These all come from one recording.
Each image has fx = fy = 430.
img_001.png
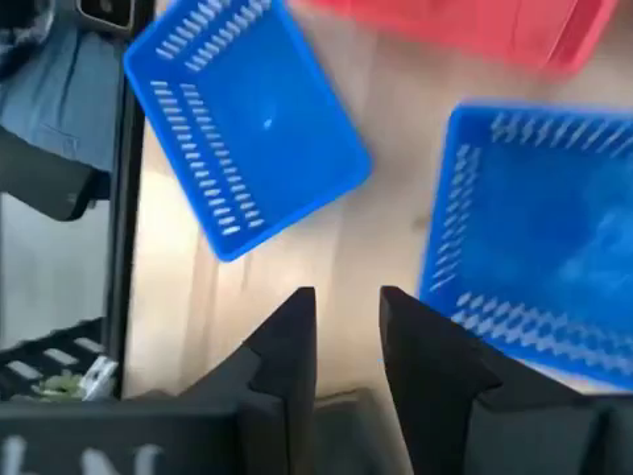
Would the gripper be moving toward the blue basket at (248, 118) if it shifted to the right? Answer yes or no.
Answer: No
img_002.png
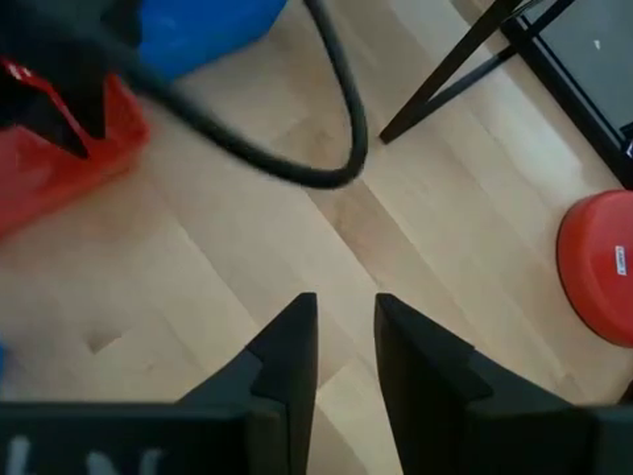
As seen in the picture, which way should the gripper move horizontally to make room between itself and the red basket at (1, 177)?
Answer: Right
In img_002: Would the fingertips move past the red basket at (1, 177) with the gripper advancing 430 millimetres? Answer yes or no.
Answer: Yes
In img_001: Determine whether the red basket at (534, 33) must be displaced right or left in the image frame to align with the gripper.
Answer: Left
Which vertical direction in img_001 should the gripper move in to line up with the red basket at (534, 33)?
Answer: Up
